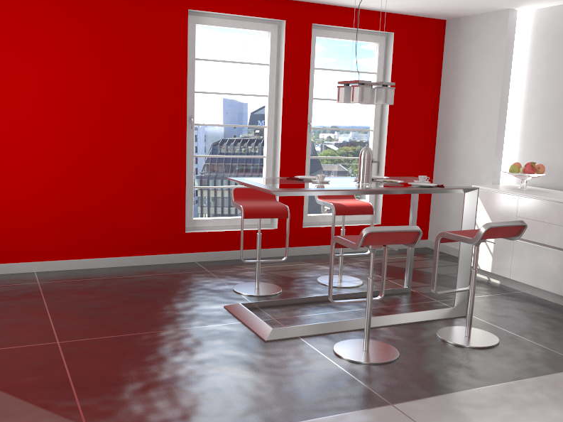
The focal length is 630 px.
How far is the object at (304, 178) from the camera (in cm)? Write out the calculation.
Opposite edges: (292, 177), (317, 178)
Real span ≈ 18.6 cm
Span in the image = √((317 - 292)² + (178 - 177)²) = 25 px
Distance from the camera = focal length × real span / span in the image = 630 × 18.6 / 25 = 468.7 cm
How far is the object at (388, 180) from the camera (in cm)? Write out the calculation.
Opposite edges: (372, 179), (403, 181)
Real span ≈ 23.6 cm
Span in the image = √((403 - 372)² + (181 - 179)²) = 31 px
Distance from the camera = focal length × real span / span in the image = 630 × 23.6 / 31 = 479.6 cm
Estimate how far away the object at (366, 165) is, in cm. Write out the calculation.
Opposite edges: (367, 144), (364, 185)
Real span ≈ 30.3 cm
Span in the image = √((367 - 364)² + (185 - 144)²) = 41 px
Distance from the camera = focal length × real span / span in the image = 630 × 30.3 / 41 = 465.6 cm
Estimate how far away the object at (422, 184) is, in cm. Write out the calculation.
Opposite edges: (407, 183), (437, 184)
Real span ≈ 22.1 cm
Span in the image = √((437 - 407)² + (184 - 183)²) = 30 px
Distance from the camera = focal length × real span / span in the image = 630 × 22.1 / 30 = 464.1 cm
